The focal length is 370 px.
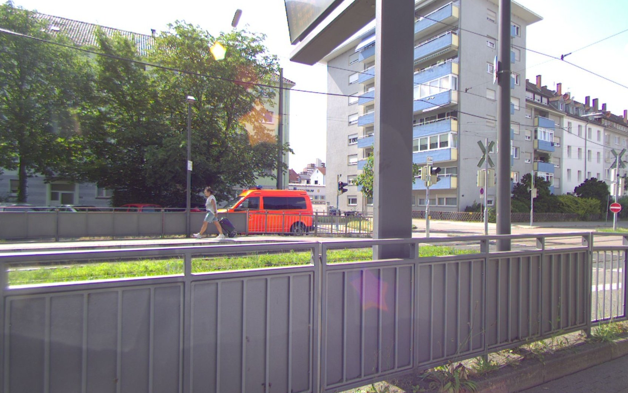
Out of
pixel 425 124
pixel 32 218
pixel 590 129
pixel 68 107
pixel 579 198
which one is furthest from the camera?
pixel 590 129

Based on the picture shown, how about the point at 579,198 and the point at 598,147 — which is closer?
the point at 579,198

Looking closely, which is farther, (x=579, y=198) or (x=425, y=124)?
(x=579, y=198)

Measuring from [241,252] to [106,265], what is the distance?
3564 mm

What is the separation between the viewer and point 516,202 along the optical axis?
3473 cm

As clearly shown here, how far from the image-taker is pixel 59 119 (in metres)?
19.2

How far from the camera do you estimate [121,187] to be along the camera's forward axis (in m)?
23.1

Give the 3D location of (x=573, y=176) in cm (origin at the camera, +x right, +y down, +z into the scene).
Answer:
(3759, -278, 5164)

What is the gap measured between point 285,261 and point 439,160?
32273mm

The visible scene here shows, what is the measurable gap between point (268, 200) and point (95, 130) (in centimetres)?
1200

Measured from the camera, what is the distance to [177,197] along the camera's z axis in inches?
958

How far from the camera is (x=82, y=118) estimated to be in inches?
814

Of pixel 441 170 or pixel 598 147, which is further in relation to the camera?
pixel 598 147

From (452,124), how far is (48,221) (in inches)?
1324

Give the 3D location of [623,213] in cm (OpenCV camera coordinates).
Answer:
(4080, 212, 4665)

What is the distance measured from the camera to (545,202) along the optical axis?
36.9 metres

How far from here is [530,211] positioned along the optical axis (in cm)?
3465

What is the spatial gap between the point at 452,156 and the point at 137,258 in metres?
32.5

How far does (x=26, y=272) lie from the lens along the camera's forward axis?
727 centimetres

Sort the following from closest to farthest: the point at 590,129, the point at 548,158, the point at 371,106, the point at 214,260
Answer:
the point at 371,106 → the point at 214,260 → the point at 548,158 → the point at 590,129

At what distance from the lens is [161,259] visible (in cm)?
903

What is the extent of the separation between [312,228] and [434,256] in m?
6.11

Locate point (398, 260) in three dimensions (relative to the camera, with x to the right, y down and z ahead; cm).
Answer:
(211, 155, 907)
